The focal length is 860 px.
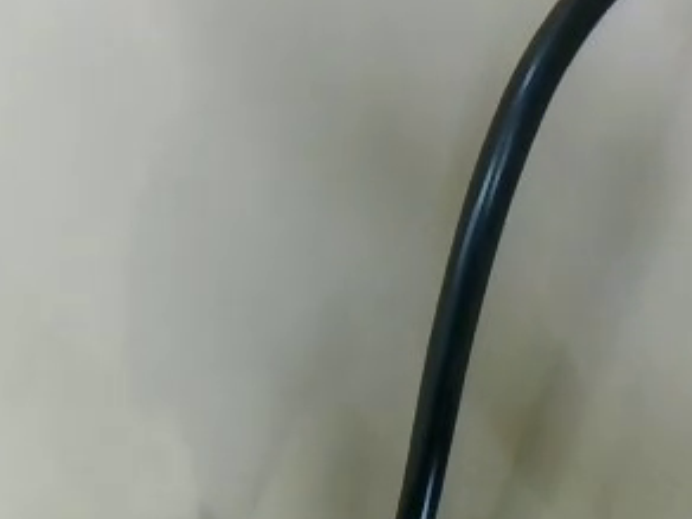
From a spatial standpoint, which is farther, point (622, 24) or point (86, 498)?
point (86, 498)

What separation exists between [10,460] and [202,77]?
0.086 m

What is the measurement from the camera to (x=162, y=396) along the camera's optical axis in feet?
0.520

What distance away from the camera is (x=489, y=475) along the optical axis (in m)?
0.154

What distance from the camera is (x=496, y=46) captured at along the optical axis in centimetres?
14.5

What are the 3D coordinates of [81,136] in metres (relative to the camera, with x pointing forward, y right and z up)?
(0.155, -0.049, 0.024)

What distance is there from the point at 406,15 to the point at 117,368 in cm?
8.4

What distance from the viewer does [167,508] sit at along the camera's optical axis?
0.161 m

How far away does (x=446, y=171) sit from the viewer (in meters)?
0.149

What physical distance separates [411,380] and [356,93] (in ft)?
0.171

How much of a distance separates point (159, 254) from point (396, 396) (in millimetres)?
51

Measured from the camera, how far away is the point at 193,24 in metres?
0.150

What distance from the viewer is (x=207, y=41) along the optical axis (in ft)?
0.494

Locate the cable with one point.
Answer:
(458, 287)

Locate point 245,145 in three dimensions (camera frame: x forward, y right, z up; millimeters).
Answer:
(152, -18, 20)

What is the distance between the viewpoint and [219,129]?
15.2 cm
